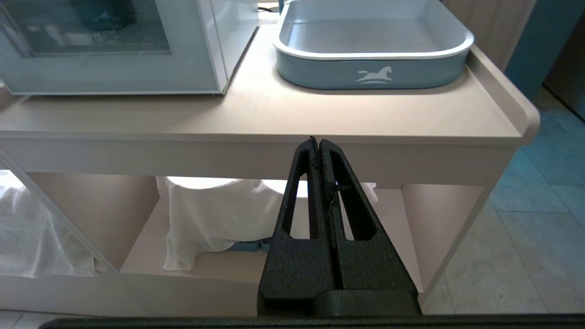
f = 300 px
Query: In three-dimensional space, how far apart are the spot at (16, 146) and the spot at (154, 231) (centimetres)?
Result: 47.6
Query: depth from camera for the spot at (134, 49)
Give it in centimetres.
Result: 44.6
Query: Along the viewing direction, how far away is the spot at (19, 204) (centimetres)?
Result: 79.8
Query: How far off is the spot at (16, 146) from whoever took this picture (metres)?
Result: 0.496
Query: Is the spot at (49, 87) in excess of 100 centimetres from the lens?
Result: nope
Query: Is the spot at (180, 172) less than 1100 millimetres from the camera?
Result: yep
